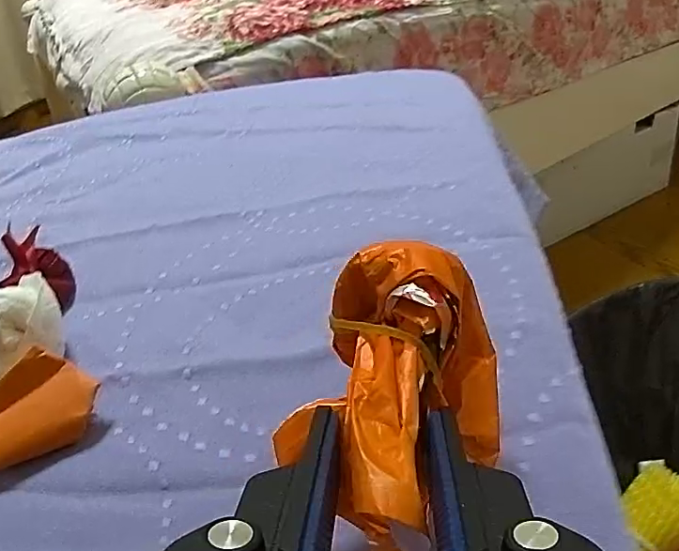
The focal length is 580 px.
(1) depth from camera for the point at (239, 530)
In cm, please. A rough figure will do.
Solution: The point at (239, 530) has a depth from the camera of 8 cm.
(2) Is the point at (37, 106) more distant from the camera than 350 cm? Answer yes or no.
Solution: no
(3) Say whether the point at (203, 411) sits closer to the lens than the point at (374, 104) does. Answer yes or no.
Solution: yes
